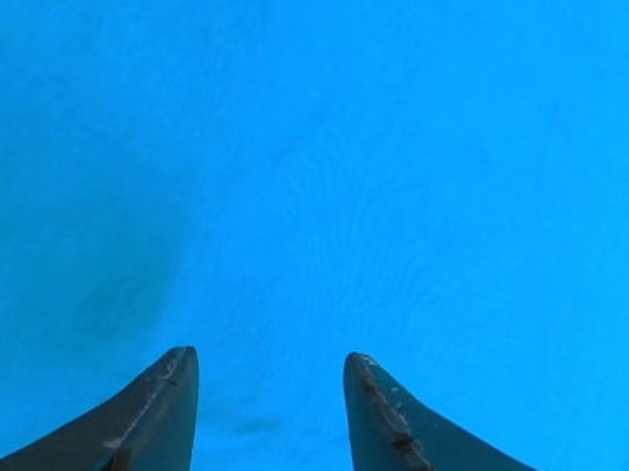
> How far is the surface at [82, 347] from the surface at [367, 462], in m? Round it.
0.13
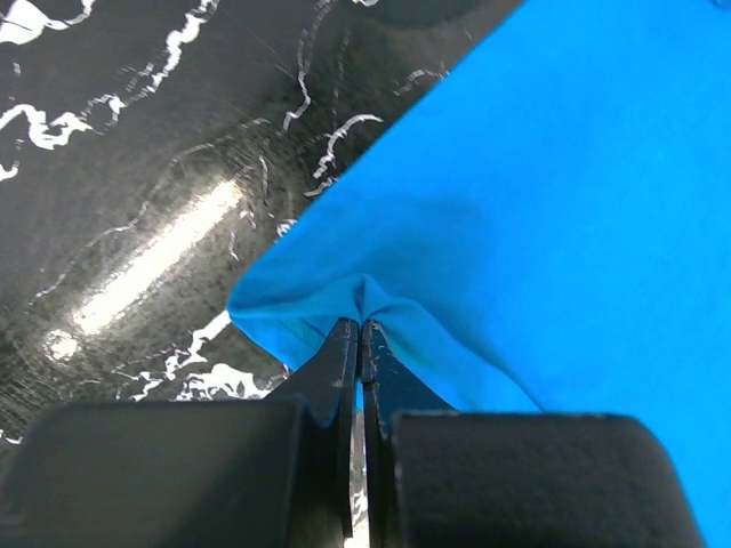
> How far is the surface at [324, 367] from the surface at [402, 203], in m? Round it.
0.12
